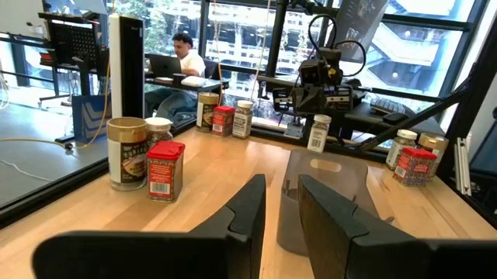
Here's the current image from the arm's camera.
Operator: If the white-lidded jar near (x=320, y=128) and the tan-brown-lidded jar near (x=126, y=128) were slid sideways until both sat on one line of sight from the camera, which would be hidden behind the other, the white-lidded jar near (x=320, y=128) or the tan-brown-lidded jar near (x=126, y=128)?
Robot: The white-lidded jar
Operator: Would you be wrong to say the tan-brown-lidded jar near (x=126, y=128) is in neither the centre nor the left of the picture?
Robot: Yes
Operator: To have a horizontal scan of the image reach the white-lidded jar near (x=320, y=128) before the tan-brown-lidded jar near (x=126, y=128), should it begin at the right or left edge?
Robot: Right
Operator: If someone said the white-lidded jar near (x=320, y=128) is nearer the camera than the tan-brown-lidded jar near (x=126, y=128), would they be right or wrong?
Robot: Wrong
